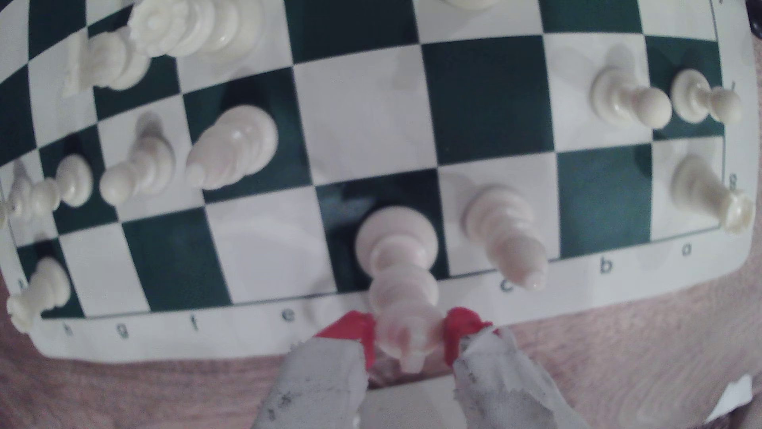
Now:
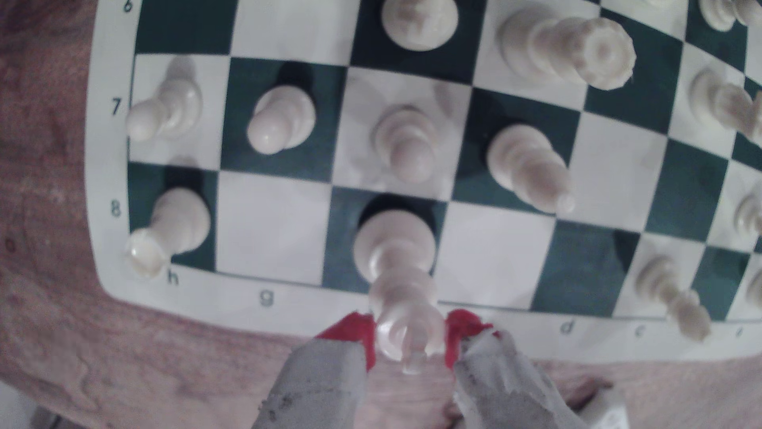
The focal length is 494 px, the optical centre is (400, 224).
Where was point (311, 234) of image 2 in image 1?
[125, 268]
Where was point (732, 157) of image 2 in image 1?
[553, 30]
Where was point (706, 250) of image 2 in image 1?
[564, 160]
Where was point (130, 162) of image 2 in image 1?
[17, 248]
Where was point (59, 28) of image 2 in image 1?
out of view
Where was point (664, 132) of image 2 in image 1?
[418, 40]
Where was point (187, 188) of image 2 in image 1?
[48, 257]
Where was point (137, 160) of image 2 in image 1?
[20, 245]
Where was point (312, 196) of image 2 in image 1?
[113, 236]
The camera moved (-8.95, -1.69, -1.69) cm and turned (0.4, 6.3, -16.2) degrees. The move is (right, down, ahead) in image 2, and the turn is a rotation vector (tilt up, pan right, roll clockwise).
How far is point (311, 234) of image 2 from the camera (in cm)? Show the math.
Match in image 1: (125, 268)
Lens distortion: too large to triangulate
Depth ≈ 15.9 cm
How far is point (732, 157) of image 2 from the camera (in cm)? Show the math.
Match in image 1: (553, 30)
Lens distortion: too large to triangulate
Depth ≈ 15.2 cm
